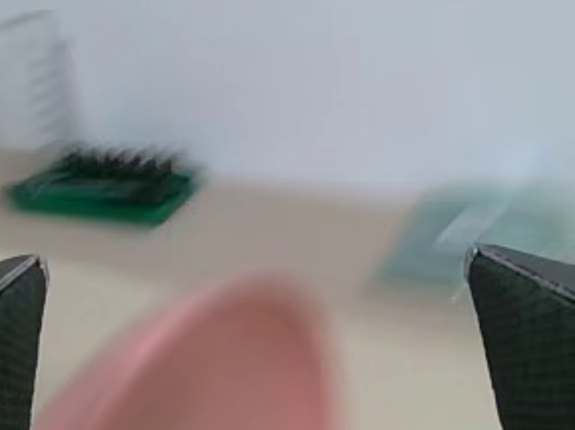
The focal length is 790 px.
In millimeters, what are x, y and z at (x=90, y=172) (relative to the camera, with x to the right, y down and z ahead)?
(-188, -41, 735)

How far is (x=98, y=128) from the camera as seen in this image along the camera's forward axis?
0.780m

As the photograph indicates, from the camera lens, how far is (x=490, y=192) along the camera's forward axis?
0.626m

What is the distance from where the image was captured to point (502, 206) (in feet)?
1.953

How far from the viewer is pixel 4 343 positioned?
78mm

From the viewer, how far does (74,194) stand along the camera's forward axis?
70.2 centimetres

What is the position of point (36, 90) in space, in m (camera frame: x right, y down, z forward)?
(-0.241, -0.120, 0.737)

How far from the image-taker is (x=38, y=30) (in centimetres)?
75.7

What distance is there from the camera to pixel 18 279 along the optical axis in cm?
8.6

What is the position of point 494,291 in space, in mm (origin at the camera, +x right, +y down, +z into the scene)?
(25, 9, 99)

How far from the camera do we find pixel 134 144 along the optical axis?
774mm

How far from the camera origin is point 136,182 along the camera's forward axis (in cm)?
71.9
